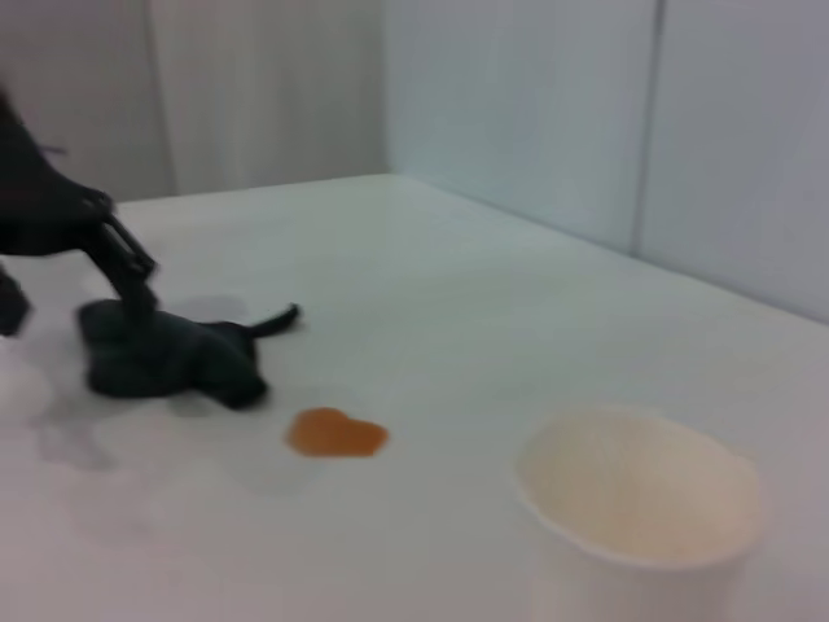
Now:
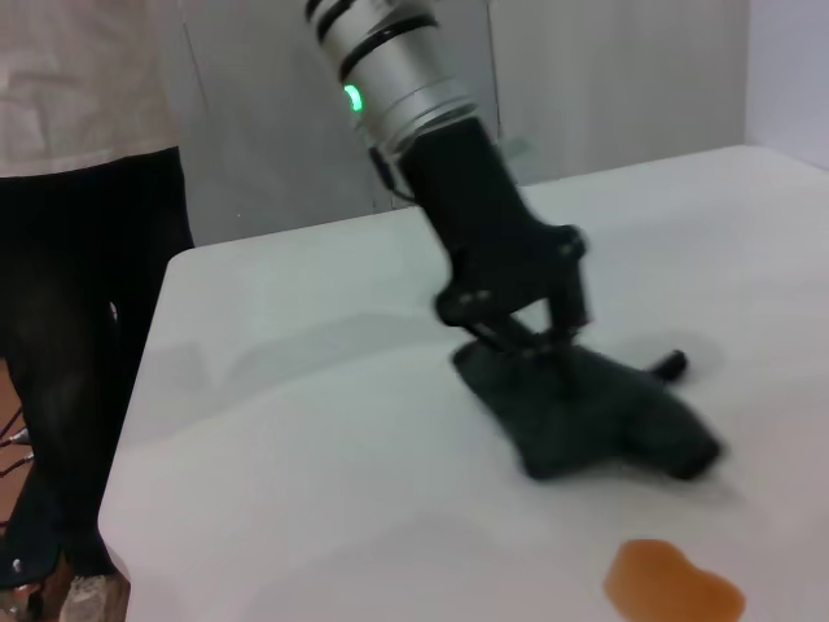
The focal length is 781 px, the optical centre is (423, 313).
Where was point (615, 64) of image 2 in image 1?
[280, 119]
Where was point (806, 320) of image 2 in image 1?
[431, 277]
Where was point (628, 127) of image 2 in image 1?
[295, 176]
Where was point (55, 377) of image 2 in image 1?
out of view
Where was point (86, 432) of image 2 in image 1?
out of view
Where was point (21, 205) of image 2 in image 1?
out of view
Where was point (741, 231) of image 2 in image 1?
[385, 226]
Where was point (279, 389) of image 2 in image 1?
out of view
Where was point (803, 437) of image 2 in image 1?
[428, 342]
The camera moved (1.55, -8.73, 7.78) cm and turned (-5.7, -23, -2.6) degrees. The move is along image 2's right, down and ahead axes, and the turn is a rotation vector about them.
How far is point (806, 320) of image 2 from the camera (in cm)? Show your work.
Same point in image 1: (431, 277)
Lens distortion: small
With the camera's turn undone = (431, 277) rotated by (5.7, 23, 2.6) degrees = (770, 199)
Disparity in y = 199 - 320 = -121 px
Pixels from centre = 199 - 313 = -114 px
Depth = (focal length · move down - pixels from centre · move ahead) / disparity = (781 · (-8.73) - (-114) · 7.78) / (-121) = (-6818.13 - (-886.92)) / (-121) = -5931.21 / (-121) = 49.0 cm
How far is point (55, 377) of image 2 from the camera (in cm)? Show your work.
Same point in image 1: out of view, so can't triangulate
Estimated depth ≈ 123.2 cm
